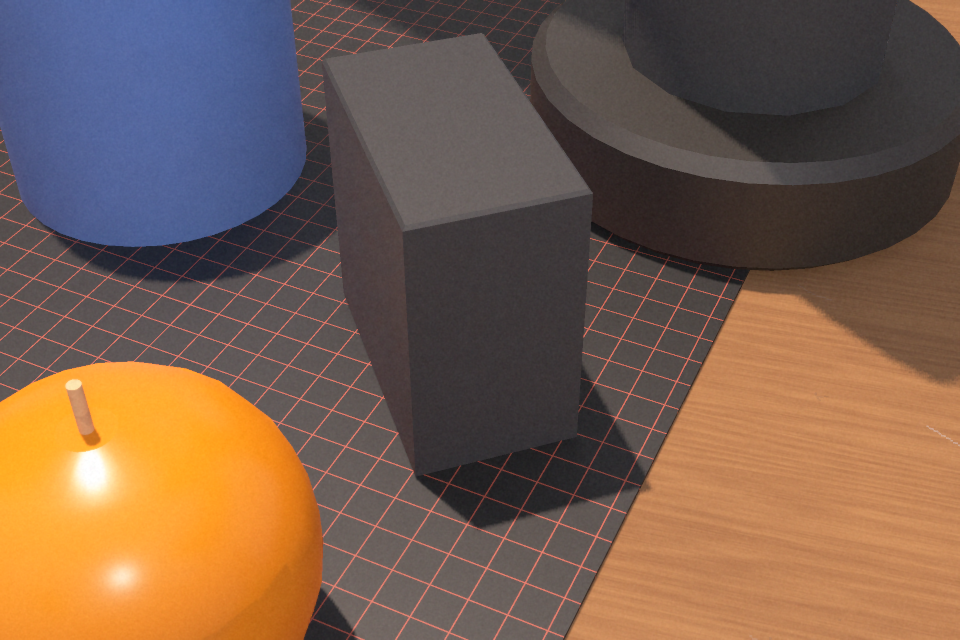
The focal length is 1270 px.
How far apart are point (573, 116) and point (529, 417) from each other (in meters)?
0.097

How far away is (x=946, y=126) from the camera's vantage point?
1.107ft

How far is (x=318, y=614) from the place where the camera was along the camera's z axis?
26.1 centimetres

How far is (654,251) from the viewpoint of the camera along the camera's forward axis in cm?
35.1

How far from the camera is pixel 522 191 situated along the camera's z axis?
25.1 cm

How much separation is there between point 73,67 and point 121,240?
0.054 metres

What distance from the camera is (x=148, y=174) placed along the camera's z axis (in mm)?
339

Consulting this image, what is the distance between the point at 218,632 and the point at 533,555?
3.41 inches

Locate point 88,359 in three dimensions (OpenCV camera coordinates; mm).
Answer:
(-98, 10, 320)

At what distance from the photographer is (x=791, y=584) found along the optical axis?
0.880 ft

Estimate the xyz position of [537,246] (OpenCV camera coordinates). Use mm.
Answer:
(12, -15, 256)

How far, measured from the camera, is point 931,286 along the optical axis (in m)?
0.342

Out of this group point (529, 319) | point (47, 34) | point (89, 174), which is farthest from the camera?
point (89, 174)

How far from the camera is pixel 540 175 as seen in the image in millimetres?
256

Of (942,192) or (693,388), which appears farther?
(942,192)

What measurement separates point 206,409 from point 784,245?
0.175m

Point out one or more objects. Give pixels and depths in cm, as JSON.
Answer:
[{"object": "box", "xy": [459, 248], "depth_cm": 25.0}]

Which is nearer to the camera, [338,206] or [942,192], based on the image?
[338,206]
